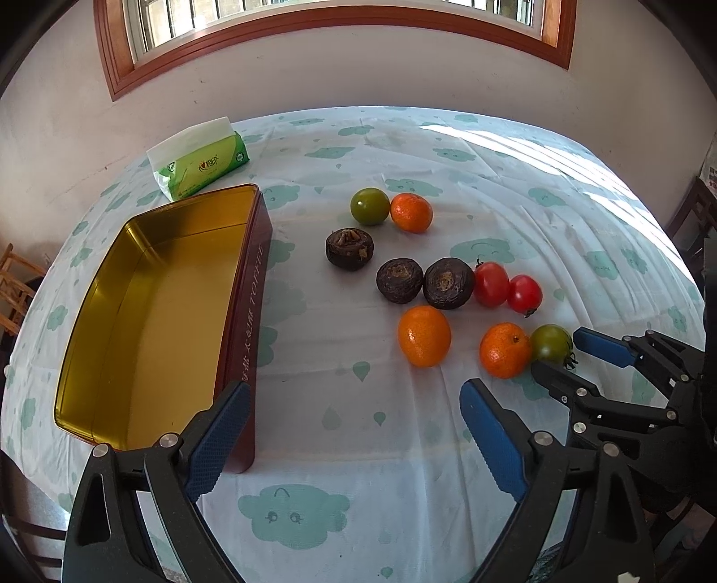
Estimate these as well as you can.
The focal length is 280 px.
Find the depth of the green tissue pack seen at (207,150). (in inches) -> Close to 11.7 inches.
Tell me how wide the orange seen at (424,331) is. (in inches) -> That'd be about 1.3 inches.
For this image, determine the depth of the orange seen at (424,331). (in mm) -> 163 millimeters or so.
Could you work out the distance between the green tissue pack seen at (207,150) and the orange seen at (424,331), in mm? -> Just about 363 millimeters.
